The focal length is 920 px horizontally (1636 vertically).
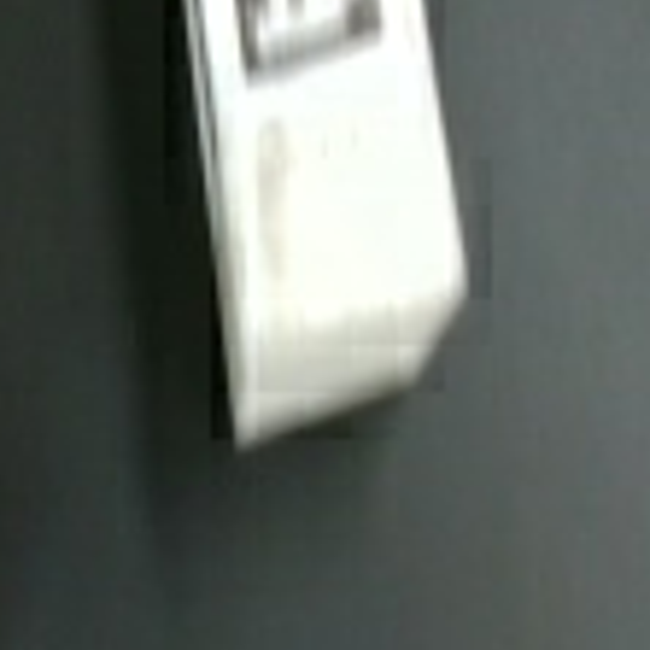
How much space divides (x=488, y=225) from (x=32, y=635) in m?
0.083

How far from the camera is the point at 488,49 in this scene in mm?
162

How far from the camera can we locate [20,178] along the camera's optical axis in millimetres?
149

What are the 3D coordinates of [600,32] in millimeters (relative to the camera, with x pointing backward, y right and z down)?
(-165, 47, -28)

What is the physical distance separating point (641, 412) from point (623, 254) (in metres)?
0.015

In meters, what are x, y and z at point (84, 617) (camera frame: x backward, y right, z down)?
(-0.140, -0.037, 0.026)

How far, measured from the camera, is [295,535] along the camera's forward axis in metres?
0.147

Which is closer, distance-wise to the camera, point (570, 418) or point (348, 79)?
point (348, 79)

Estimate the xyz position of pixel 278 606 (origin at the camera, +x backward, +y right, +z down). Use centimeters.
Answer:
(-14.5, -0.7, 2.5)

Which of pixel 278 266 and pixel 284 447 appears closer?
pixel 278 266

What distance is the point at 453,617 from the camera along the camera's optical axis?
0.486 feet

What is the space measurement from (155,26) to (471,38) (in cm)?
5.4

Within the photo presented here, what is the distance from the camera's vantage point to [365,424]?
15.0cm

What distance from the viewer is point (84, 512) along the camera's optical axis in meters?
0.143

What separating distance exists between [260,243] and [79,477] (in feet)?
0.143

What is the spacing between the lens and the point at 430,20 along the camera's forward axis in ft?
0.530

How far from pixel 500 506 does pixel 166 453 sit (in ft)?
0.175

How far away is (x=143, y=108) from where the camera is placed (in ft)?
0.502

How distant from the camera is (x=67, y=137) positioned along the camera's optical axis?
0.150m

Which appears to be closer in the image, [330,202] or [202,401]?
[330,202]

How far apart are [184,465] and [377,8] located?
0.051 meters
